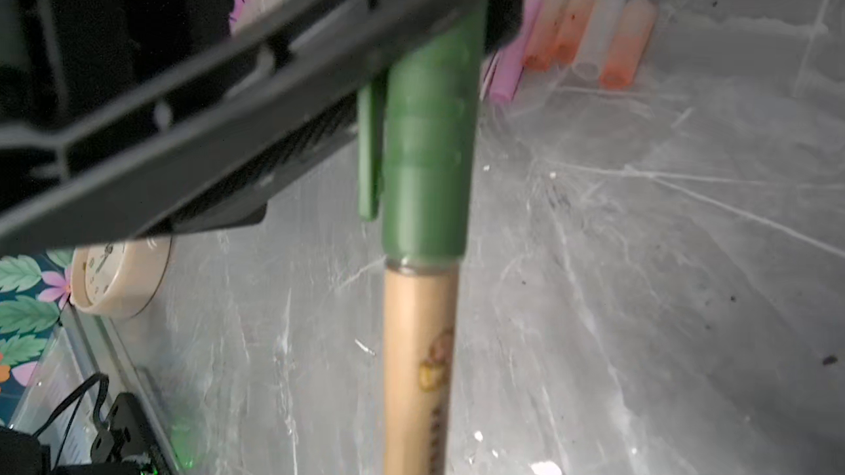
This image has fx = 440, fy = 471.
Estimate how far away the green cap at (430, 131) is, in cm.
6.3
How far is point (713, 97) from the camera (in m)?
0.196
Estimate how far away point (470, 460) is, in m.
0.222
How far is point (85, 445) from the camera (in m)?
0.437
